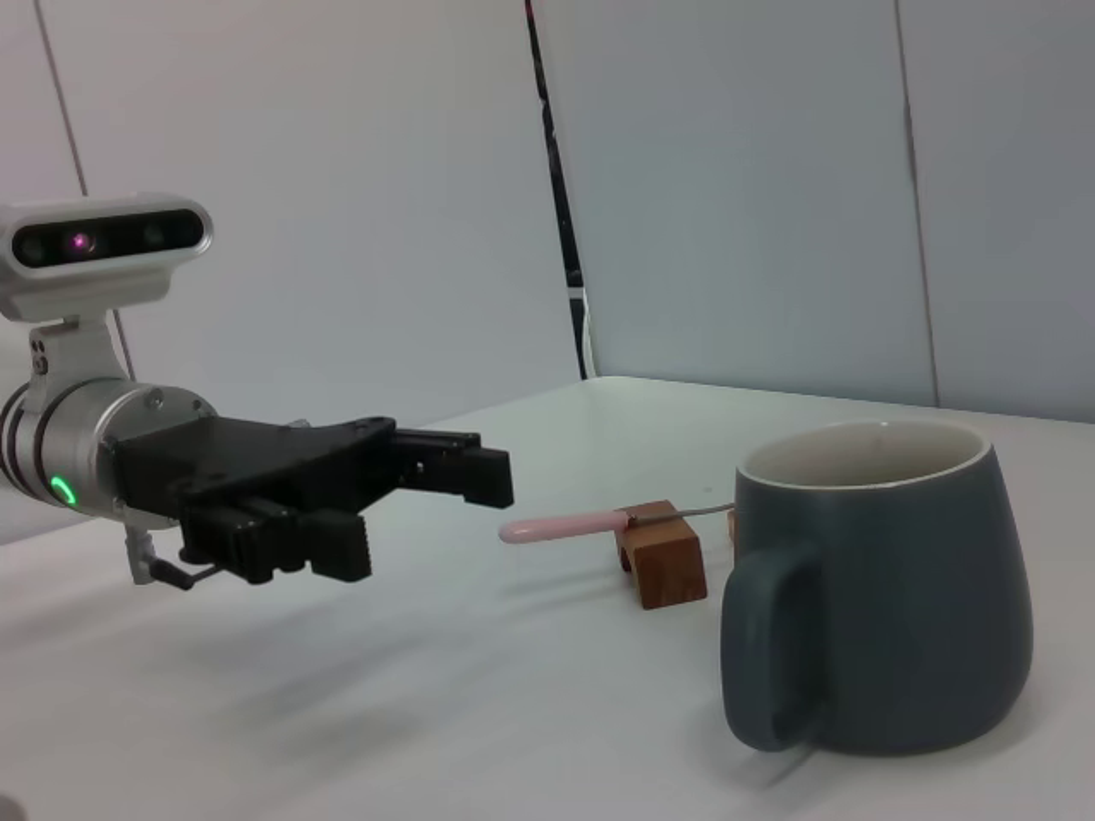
Which sits further from the lens, the cup at pixel <881, 587> or the spoon at pixel <591, 519>?
Answer:
The spoon.
the cup at pixel <881, 587>, width
Answer:
96 mm.
